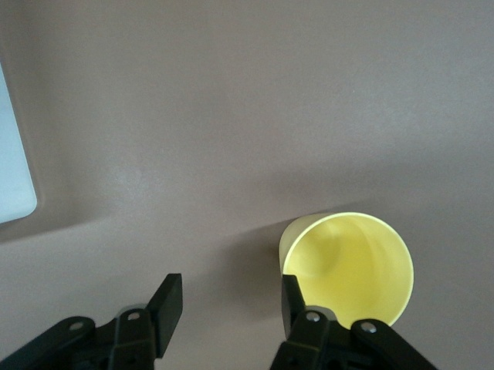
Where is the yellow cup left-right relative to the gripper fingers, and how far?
I'd say 3.5 inches to the right.

